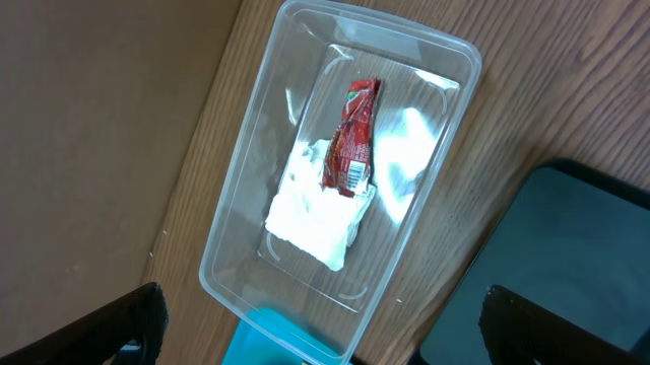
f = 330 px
Left or right: which way must the jaws travel to line up with the white napkin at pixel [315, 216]? Answer: Pretty sure it's left.
how far ahead of the gripper tips is the white napkin along its axis
In millimeters, please. Answer: Estimated 277 mm.
